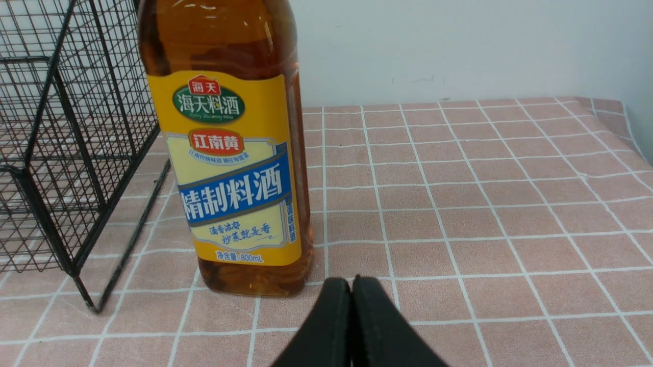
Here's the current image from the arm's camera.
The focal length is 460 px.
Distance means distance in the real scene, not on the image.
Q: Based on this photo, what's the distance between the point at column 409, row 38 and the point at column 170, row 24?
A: Approximately 0.37m.
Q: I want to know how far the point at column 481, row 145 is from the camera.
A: Approximately 0.49m.
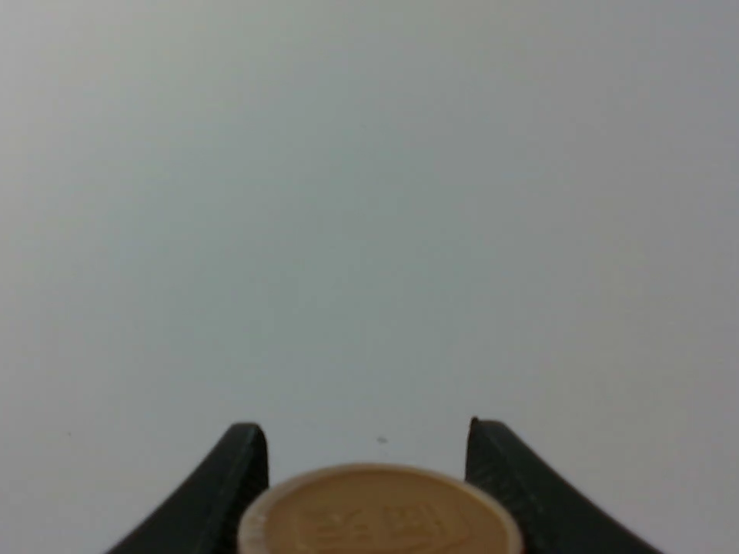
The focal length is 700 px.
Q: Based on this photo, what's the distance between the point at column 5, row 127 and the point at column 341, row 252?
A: Approximately 0.26m.
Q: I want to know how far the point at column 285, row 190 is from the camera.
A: Approximately 0.46m.
